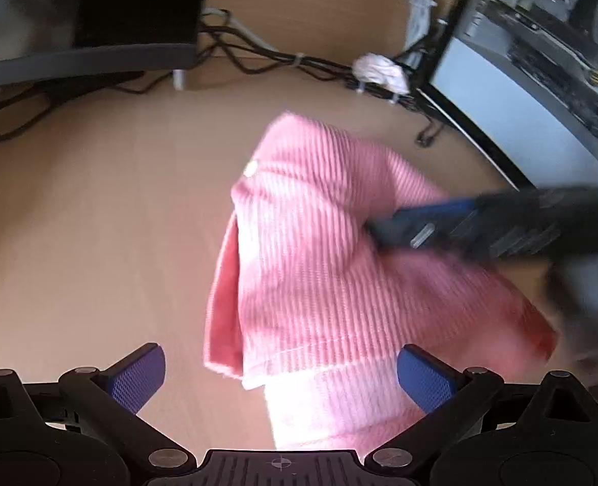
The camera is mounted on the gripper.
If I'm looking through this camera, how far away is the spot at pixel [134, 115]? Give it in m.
0.317 m, roughly.
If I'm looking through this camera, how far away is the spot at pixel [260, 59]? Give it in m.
0.430 m, roughly.
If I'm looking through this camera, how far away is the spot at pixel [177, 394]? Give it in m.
0.179 m, roughly.
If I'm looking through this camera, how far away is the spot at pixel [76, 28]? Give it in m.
0.169 m, roughly.
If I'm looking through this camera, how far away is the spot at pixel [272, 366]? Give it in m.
0.170 m, roughly.
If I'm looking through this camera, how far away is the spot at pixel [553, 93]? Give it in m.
0.336 m, roughly.
